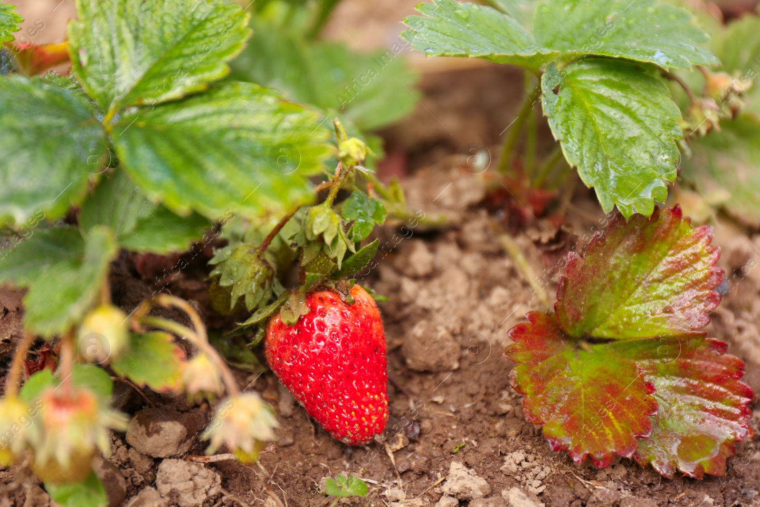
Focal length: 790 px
Query: How much extra depth does the red-tinged leaf located at (641, 279) have over point (77, 114)?
Result: 3.1 cm.
Query: How much extra depth does the dirt clod located at (158, 433) have over the leaf stem located at (194, 337)?
Result: 3.1 cm.
Query: The dirt clod located at (158, 433) and the leaf stem located at (194, 337): distance?
Result: 4.3 cm.
